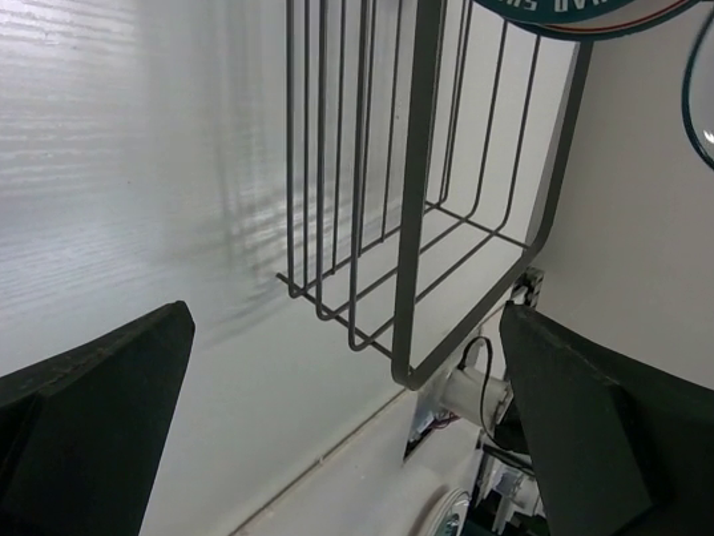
Question: Depth reading at the rack at (422, 168) in m? Tell me briefly.
Answer: Roughly 0.208m from the viewpoint.

Question: Depth reading at the surface at (48, 228) in m? Tell me briefly.
Answer: Roughly 0.204m from the viewpoint.

Question: Depth reading at the surface at (472, 293) in m? Tell me briefly.
Answer: Roughly 0.689m from the viewpoint.

Question: Depth reading at the surface at (595, 287) in m? Tell me briefly.
Answer: Roughly 1.020m from the viewpoint.

Question: Depth reading at the surface at (198, 297) in m? Tell me briefly.
Answer: Roughly 0.283m from the viewpoint.

